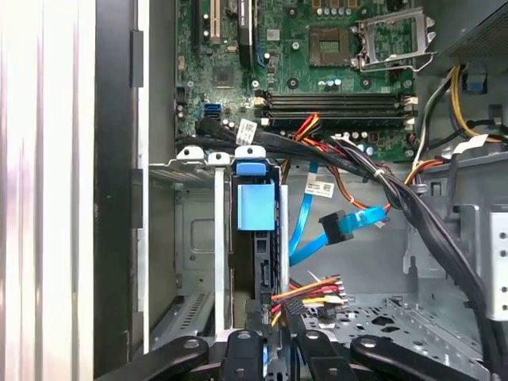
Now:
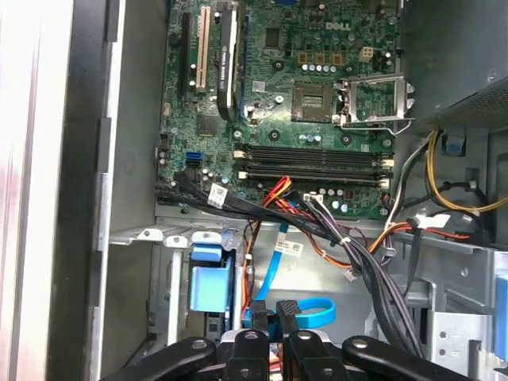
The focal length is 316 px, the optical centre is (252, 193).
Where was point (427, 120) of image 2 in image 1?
[451, 50]
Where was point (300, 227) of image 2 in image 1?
[332, 163]
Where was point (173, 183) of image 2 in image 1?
[194, 135]
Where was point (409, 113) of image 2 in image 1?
[430, 48]
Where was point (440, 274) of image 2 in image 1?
[481, 195]
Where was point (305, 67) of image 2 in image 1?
[319, 11]
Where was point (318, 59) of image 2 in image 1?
[333, 2]
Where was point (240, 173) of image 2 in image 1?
[263, 119]
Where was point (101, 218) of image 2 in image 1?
[140, 135]
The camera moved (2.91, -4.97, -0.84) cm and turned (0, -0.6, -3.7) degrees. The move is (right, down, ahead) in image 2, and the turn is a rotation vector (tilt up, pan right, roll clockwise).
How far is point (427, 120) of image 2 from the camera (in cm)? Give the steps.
In image 1: (451, 50)
Lens distortion: small
Without the rotation = (451, 50) rotated by (0, 0.6, 3.7) degrees = (465, 62)
Disparity in y = 62 − 120 = -58 px
Pixels from centre = 62 − 193 = -131 px
Depth = (focal length × move down − pixels from centre × move ahead) / disparity = (316 × (-4.97) − (-131) × (-0.84)) / (-58) = (-1570.52 − 110.04) / (-58) = -1680.56 / (-58) = 29.0 cm
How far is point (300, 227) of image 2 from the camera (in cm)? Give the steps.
In image 1: (332, 163)
Lens distortion: small
Without the rotation = (332, 163) rotated by (0, 0.6, 3.7) degrees = (337, 168)
Disparity in y = 168 − 227 = -59 px
Pixels from centre = 168 − 193 = -25 px
Depth = (focal length × move down − pixels from centre × move ahead) / disparity = (316 × (-4.97) − (-25) × (-0.84)) / (-59) = (-1570.52 − 21) / (-59) = -1591.52 / (-59) = 27.0 cm
